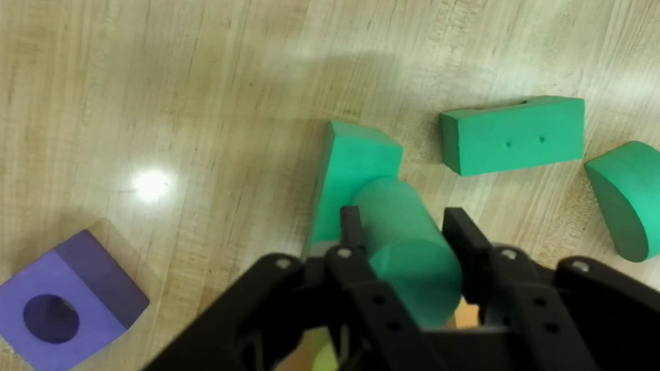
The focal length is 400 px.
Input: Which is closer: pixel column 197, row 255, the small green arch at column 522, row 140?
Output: The small green arch at column 522, row 140 is nearer the lens.
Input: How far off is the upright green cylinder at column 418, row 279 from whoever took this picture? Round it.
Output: Estimated at 5 in.
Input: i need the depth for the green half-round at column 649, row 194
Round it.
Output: 10 in.
